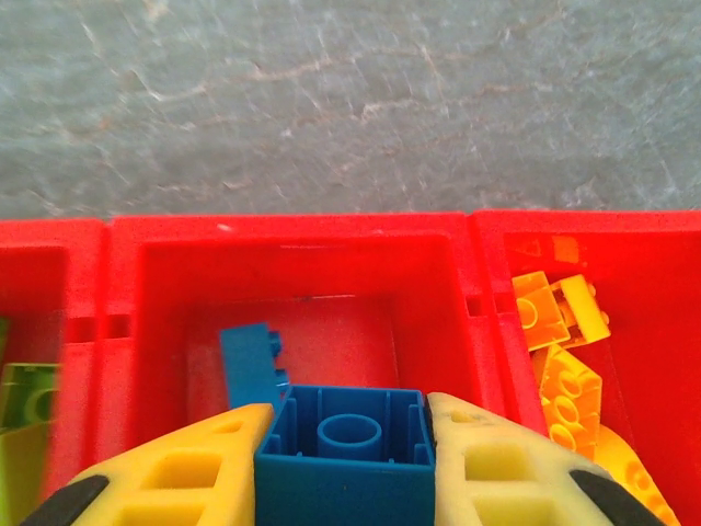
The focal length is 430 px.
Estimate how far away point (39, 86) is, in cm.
22.5
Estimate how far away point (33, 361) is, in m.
0.18
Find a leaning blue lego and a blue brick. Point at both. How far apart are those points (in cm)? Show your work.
Leaning blue lego: at (250, 363), depth ≈ 16.8 cm
Blue brick: at (351, 433), depth ≈ 9.0 cm
Offset across the image ≈ 3.8 cm
Depth offset = 16.8 - 9.0 = 7.8 cm
Total distance = √(offset across the image² + depth offset²) = √(3.8² + 7.8²) = 8.7 cm
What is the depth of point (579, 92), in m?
0.29
